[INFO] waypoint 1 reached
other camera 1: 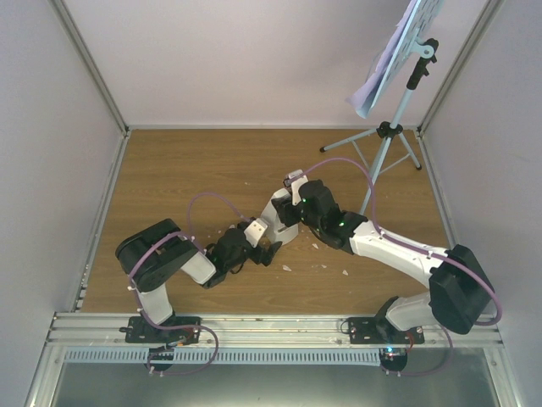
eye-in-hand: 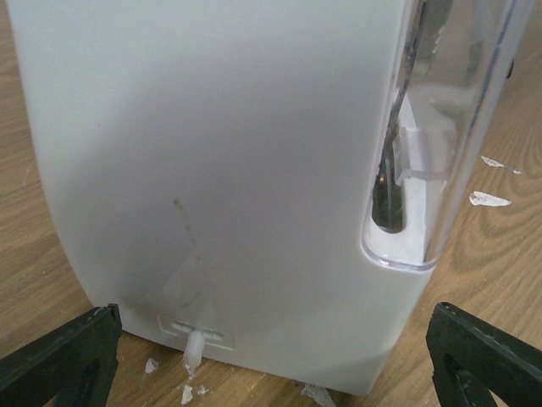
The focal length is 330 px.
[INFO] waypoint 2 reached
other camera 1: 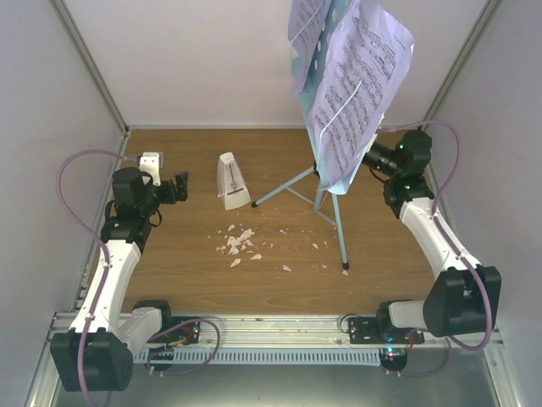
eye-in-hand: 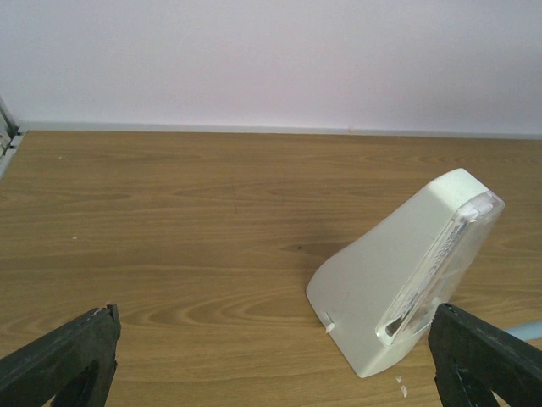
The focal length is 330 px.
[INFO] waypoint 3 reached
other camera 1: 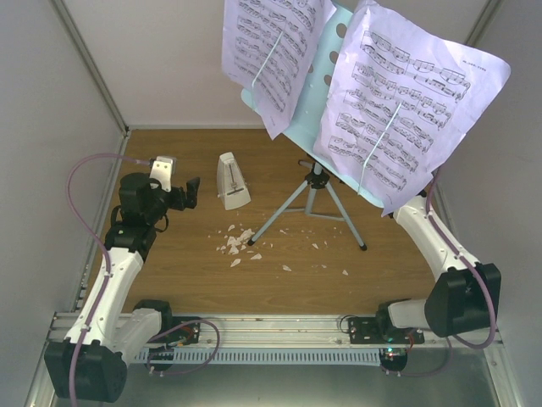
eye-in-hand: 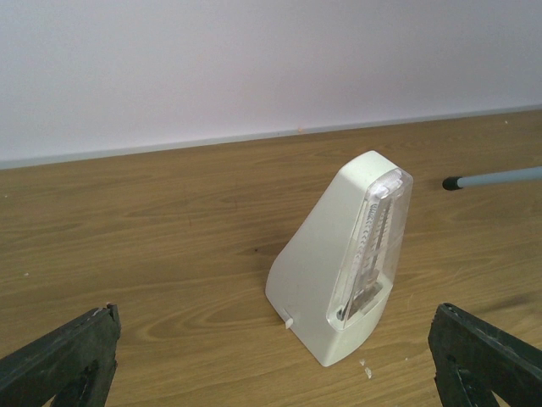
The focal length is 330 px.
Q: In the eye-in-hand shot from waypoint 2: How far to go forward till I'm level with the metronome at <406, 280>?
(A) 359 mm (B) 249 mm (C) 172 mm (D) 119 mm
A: (D)
